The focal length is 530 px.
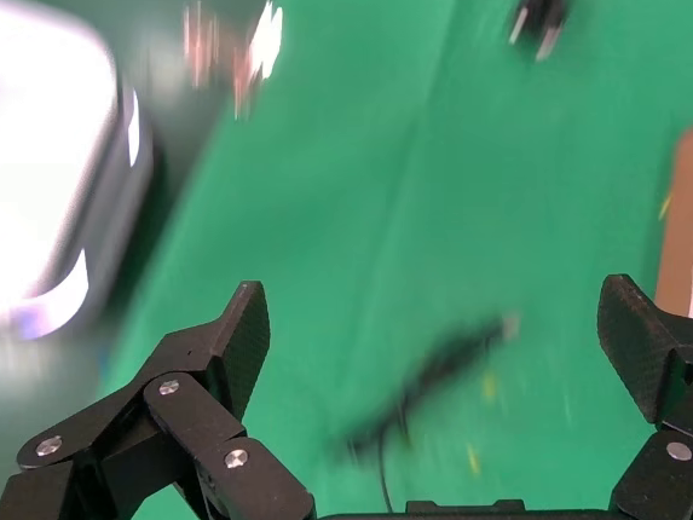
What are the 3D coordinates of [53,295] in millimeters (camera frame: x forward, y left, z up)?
(428, 224, -28)

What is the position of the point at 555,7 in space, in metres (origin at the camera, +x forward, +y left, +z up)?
(0.572, -0.235, 0.283)

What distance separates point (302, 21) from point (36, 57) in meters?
0.234

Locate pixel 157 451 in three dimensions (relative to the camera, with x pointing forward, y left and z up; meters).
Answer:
(0.101, 0.035, -0.036)

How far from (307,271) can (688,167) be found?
40.0 cm

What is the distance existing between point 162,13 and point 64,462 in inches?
20.06

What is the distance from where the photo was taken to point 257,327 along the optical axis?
0.141 m

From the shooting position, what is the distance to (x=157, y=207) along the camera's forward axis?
0.460 meters

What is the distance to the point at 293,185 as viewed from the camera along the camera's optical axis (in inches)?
18.87

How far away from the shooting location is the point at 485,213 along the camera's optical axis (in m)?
0.494

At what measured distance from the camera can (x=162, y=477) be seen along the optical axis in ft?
0.342

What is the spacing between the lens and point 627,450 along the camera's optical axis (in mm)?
439

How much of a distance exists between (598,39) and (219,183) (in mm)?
441

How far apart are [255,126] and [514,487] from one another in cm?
38.6

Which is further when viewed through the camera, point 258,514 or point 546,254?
point 546,254

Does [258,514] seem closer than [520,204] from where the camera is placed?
Yes

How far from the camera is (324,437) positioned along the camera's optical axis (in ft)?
1.375

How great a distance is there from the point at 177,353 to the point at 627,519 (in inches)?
3.53

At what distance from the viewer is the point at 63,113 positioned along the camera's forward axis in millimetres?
469

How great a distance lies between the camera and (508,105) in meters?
0.528

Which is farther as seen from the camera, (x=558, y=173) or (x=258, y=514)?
(x=558, y=173)
